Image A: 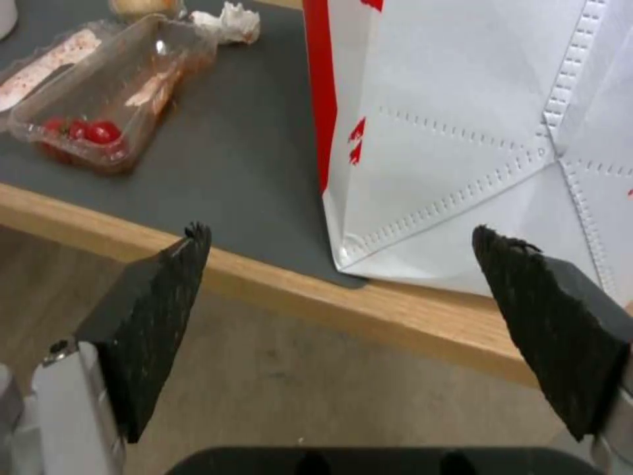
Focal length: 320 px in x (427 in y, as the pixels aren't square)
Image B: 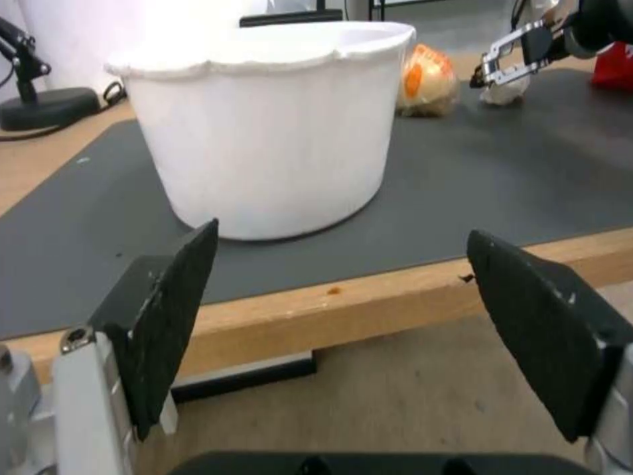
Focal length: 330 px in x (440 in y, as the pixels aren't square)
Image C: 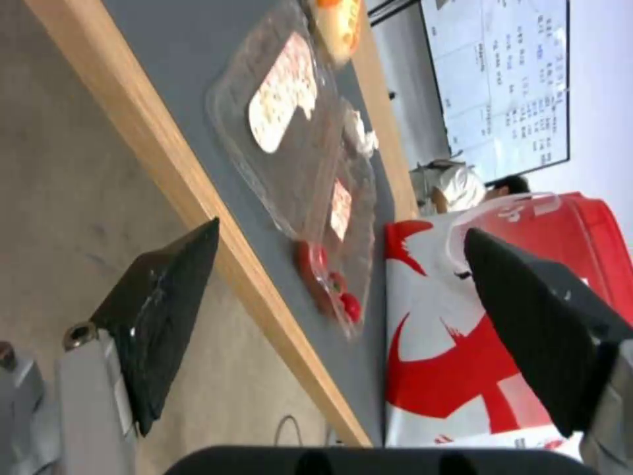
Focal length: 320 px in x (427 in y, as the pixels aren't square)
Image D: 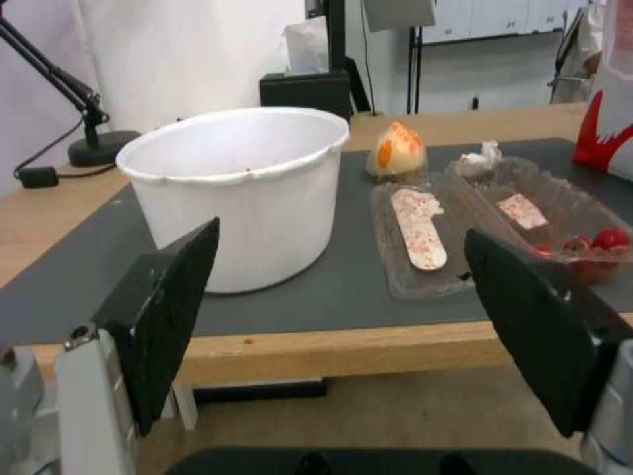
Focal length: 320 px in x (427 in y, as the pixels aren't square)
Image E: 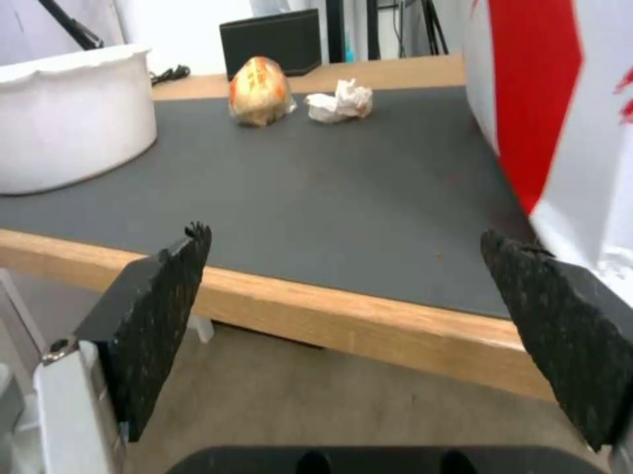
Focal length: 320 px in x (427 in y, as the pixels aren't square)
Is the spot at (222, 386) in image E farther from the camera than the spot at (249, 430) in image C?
no

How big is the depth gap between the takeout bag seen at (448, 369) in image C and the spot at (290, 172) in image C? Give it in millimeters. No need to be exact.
100

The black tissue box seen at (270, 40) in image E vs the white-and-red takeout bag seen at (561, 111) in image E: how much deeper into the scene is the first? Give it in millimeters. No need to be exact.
542

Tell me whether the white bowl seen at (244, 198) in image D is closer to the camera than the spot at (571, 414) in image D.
no

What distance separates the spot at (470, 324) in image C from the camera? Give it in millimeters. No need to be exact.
384

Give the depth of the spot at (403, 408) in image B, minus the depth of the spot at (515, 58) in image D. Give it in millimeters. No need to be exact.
-1966

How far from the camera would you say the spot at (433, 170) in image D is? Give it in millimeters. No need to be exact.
517

